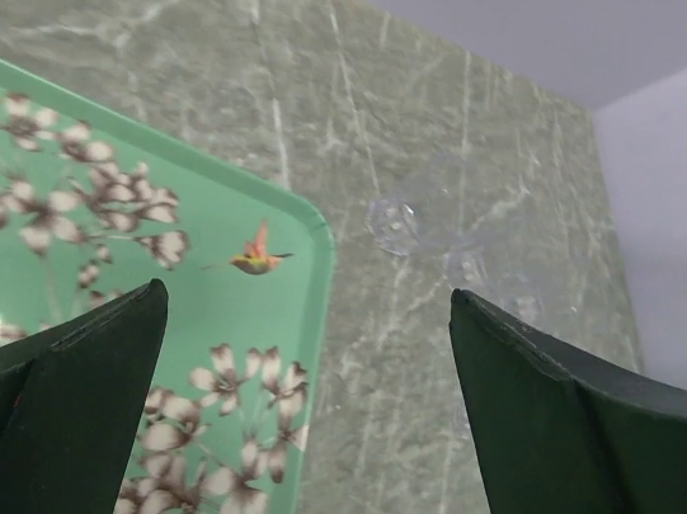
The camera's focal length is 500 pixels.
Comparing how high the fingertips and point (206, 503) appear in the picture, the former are higher.
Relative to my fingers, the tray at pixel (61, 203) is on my left.
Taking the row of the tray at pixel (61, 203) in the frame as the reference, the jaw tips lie below it.
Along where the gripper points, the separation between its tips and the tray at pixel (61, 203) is 14.7 centimetres.
